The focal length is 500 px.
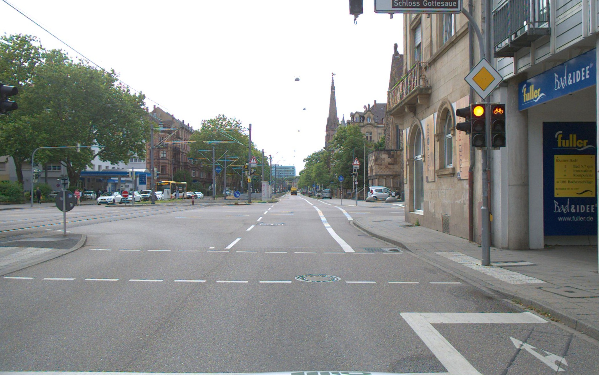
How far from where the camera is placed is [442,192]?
16578mm

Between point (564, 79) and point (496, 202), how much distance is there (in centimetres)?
354

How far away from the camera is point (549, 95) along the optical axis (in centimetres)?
1073

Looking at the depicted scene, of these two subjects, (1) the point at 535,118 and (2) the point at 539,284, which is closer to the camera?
(2) the point at 539,284

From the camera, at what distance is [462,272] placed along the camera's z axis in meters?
9.26

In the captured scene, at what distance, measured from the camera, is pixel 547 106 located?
12.3 meters

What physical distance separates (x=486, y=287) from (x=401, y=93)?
13.5 metres

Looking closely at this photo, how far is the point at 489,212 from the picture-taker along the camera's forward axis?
12698 mm

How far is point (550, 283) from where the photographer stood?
310 inches

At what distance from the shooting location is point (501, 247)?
40.3 feet

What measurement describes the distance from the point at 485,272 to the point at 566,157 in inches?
198

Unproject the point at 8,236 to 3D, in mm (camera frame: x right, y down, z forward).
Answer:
(-8926, 1496, 15191)

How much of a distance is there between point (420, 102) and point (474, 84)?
7.99 m

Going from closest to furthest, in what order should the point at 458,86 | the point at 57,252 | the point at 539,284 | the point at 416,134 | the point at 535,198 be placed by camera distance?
the point at 539,284, the point at 57,252, the point at 535,198, the point at 458,86, the point at 416,134

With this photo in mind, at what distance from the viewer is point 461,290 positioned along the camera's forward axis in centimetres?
746

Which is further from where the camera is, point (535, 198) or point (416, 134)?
point (416, 134)

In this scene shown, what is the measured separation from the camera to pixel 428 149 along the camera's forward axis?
1813 centimetres

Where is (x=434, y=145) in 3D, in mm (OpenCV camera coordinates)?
(4464, -1279, 17348)

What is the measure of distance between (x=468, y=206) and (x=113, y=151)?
67289 millimetres

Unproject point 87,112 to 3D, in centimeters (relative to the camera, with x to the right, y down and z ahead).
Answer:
(-2912, -923, 6769)

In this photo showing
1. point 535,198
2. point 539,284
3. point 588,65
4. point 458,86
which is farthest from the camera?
point 458,86

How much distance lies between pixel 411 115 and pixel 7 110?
15.1 meters

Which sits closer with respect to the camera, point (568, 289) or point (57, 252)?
point (568, 289)
